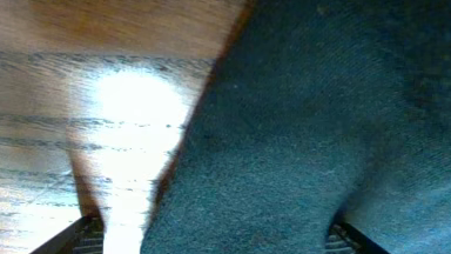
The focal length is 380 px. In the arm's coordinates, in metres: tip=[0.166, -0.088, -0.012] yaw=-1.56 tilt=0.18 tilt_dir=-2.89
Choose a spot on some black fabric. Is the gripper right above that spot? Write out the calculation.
Black fabric: pixel (395, 108)
Going straight down, the gripper lands at: (214, 236)
Offset right in the picture ≈ 0.035 m
Offset up in the picture ≈ 0.040 m
Picture right, in the arm's axes = (cos(yaw), sin(yaw)) = (cos(-1.56), sin(-1.56)) = (0.011, -1.000)
Picture up, in the arm's axes = (-sin(yaw), cos(yaw)) = (1.000, 0.011)
Move = offset right · picture right + offset up · picture up = 0.035 · (0.011, -1.000) + 0.040 · (1.000, 0.011) = (0.040, -0.035) m
New position = tip + move = (0.166, -0.088) + (0.040, -0.035) = (0.206, -0.123) m
Distance to move = √(0.040² + (-0.035)²) = 0.053 m
Lined up (within 0.02 m)? 0.053 ≥ 0.02, so no
